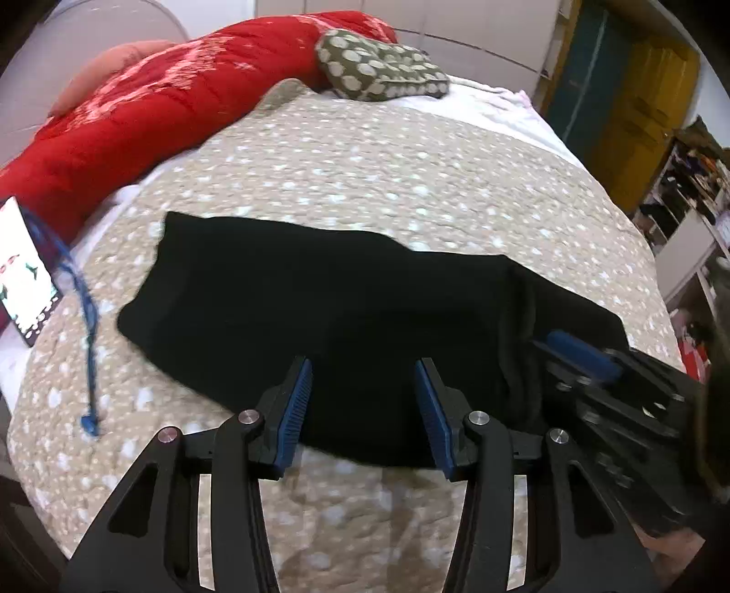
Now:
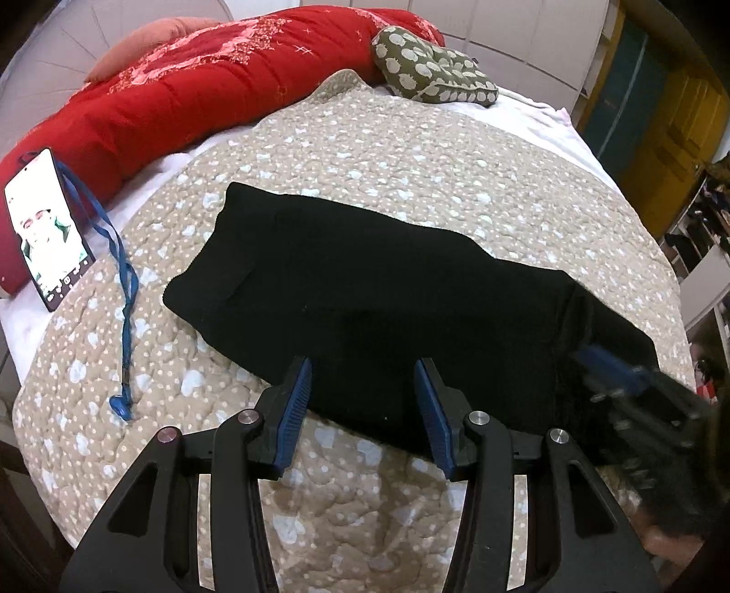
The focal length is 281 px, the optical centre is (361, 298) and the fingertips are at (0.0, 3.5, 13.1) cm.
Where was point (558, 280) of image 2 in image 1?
[497, 267]
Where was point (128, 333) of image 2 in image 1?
[91, 360]
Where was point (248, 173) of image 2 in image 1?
[189, 198]
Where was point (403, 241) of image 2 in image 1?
[324, 248]
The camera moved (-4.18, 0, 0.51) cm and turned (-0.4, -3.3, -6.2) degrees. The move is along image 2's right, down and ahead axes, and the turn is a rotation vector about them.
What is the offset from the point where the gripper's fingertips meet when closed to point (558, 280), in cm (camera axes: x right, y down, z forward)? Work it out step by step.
In image 1: (497, 267)
Lens distortion: too large to triangulate
Depth ≈ 18.0 cm
Right of the camera ≈ 15.4 cm
Down from the camera ≈ -1.3 cm
From the fingertips = (right, down, depth) - fingertips = (15.4, -1.3, 18.0) - (0.0, 3.5, 13.1) = (15.4, -4.8, 4.9) cm
Between the fingers? no
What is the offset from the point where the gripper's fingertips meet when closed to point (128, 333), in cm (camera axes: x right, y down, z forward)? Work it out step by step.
In image 1: (91, 360)
Lens distortion: too large to triangulate
Depth ≈ 14.0 cm
Right of the camera ≈ -15.7 cm
Down from the camera ≈ 2.4 cm
From the fingertips = (right, down, depth) - fingertips = (-15.7, 2.4, 14.0) - (0.0, 3.5, 13.1) = (-15.7, -1.1, 0.9) cm
Between the fingers? no
